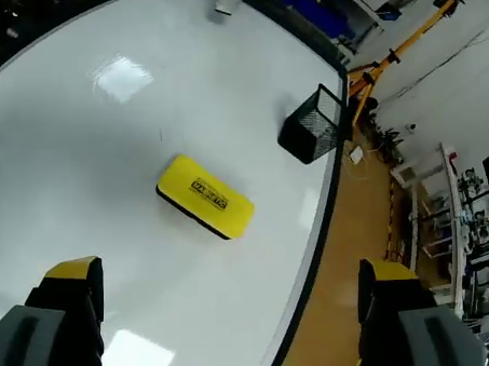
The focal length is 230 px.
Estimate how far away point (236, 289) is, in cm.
24.0
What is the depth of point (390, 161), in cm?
222.9
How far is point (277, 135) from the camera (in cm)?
37.3
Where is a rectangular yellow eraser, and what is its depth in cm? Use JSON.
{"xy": [188, 186], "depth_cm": 24.2}
